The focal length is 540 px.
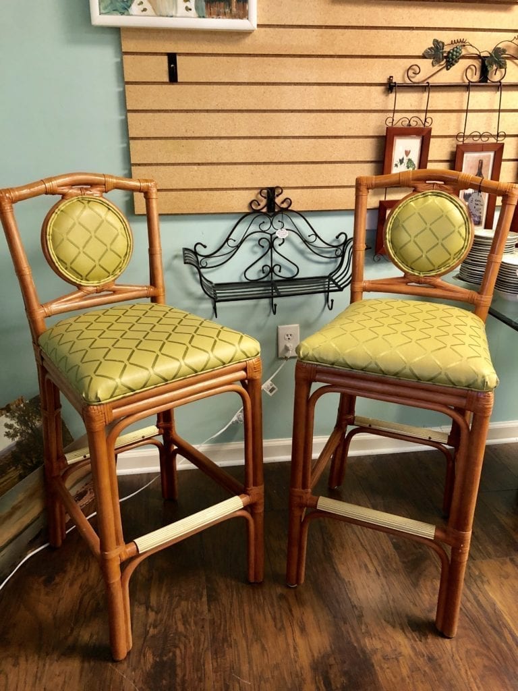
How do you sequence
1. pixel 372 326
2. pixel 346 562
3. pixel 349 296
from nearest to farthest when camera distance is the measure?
1. pixel 372 326
2. pixel 346 562
3. pixel 349 296

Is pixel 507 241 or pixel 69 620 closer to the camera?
pixel 69 620

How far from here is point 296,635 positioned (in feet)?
4.26

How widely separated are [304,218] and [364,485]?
3.01 feet

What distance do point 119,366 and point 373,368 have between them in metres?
0.54

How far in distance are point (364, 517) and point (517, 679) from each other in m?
0.46

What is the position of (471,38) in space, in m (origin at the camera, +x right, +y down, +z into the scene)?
(0.62, -0.90, 1.59)

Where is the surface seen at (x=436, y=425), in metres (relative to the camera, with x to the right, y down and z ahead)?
(0.67, 0.30, 2.05)

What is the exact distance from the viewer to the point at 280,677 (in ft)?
3.93

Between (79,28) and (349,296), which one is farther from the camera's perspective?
(349,296)

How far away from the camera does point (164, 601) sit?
1.39 meters

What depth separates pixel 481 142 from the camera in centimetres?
167

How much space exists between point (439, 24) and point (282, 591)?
1653 millimetres

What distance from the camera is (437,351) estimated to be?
1.15m

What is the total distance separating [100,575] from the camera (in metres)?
1.48

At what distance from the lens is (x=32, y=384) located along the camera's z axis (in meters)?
1.75

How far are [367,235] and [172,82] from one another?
0.75 meters

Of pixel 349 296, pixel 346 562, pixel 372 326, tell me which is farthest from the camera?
pixel 349 296

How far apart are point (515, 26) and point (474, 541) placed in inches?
60.1

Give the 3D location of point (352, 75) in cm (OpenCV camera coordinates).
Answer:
(27, -79, 158)

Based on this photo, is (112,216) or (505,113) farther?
(505,113)

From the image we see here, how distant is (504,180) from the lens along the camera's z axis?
68.3 inches

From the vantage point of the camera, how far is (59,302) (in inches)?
53.3
